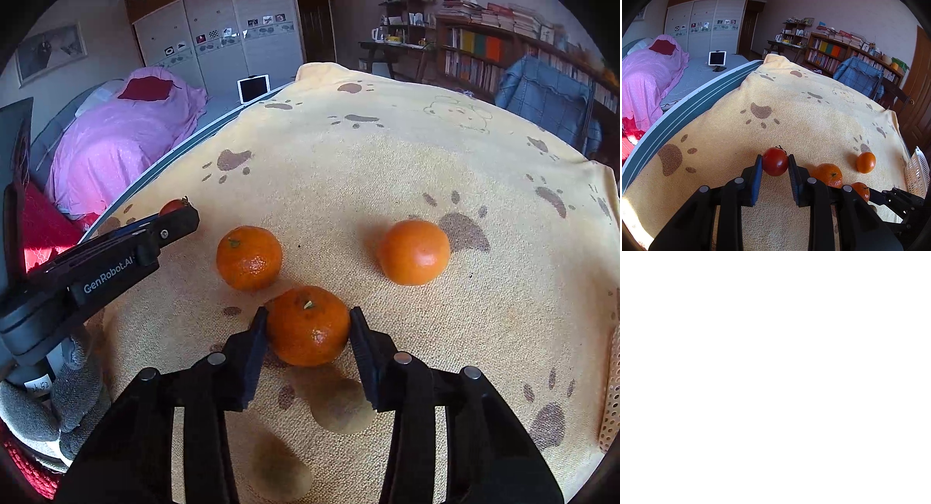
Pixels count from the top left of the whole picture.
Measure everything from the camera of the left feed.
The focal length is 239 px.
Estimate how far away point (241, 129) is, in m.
0.28
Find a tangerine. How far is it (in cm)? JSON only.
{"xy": [308, 326], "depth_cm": 9.8}
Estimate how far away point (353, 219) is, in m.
0.17
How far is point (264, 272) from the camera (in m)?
0.13
